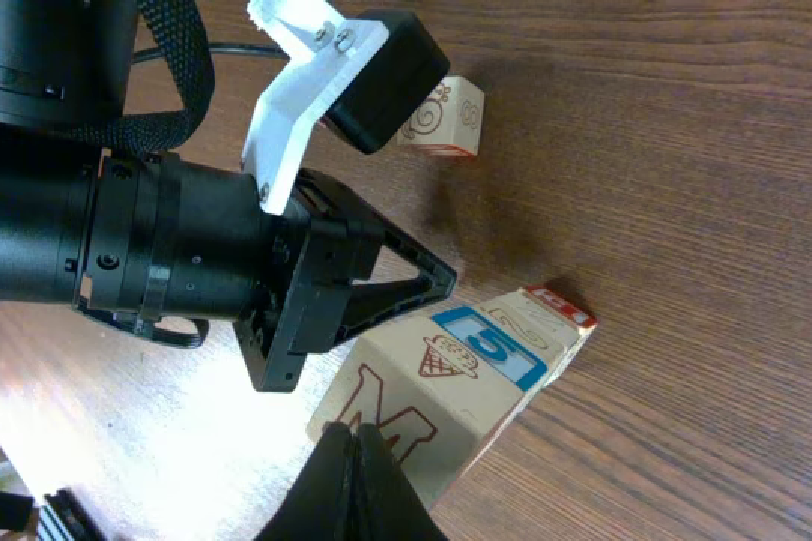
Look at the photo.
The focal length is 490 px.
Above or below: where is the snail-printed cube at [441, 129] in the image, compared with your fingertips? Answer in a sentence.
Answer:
The snail-printed cube at [441, 129] appears above the fingertips in the image.
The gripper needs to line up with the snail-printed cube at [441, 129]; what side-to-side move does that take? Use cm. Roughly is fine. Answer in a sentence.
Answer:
Lining my fingers up with the snail-printed cube at [441, 129] takes a sideways move of 4 centimetres right.
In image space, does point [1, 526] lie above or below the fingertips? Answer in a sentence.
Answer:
Point [1, 526] appears below the fingertips in the picture.
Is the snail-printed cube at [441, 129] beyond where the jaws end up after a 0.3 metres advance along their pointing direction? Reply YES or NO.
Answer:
NO.
